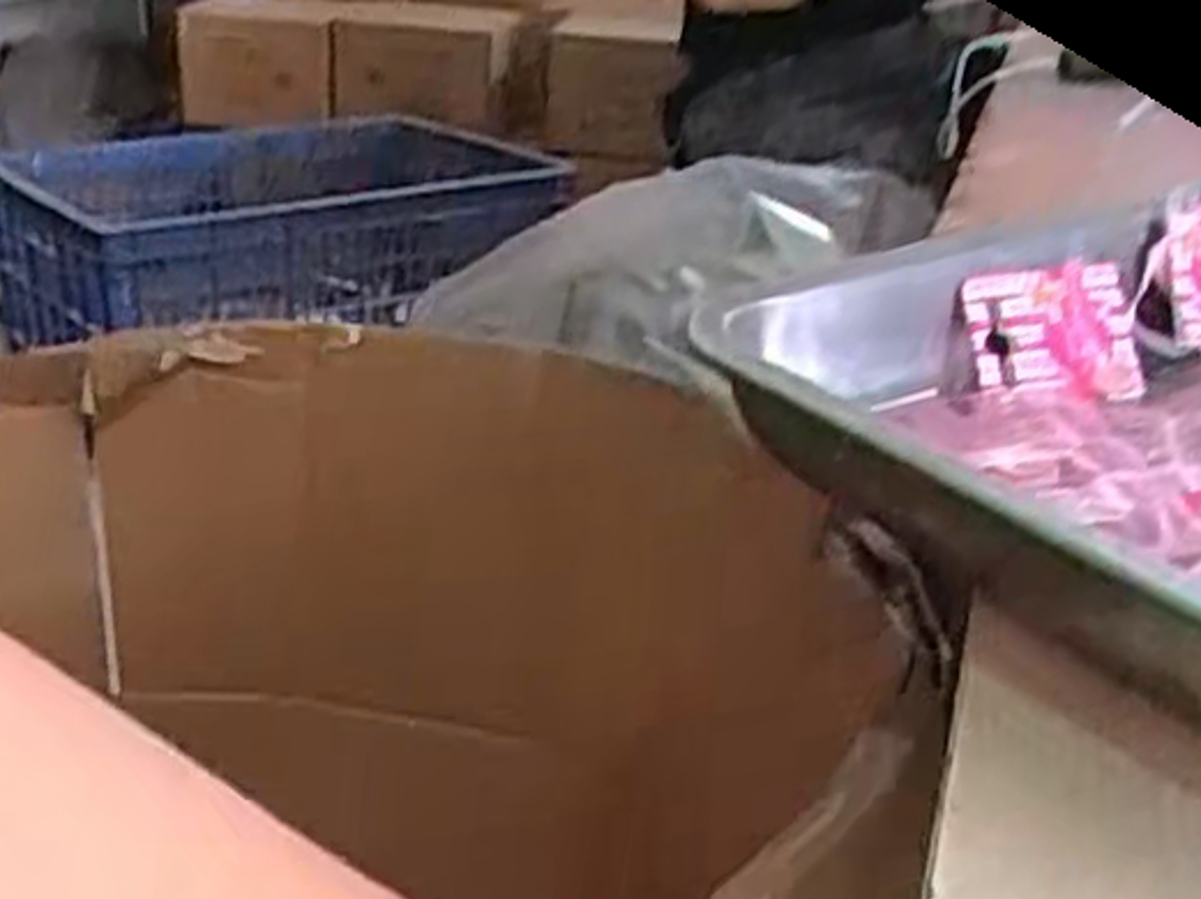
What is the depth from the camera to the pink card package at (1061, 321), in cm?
51.9
